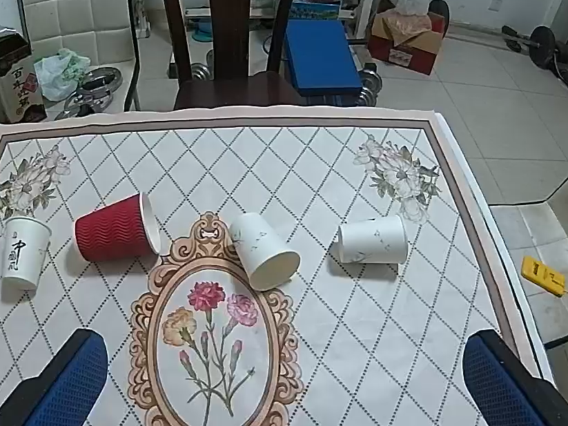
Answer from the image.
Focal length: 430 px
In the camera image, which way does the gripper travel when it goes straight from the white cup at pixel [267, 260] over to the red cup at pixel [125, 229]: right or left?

left

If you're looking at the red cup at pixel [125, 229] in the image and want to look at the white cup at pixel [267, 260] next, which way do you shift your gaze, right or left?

right

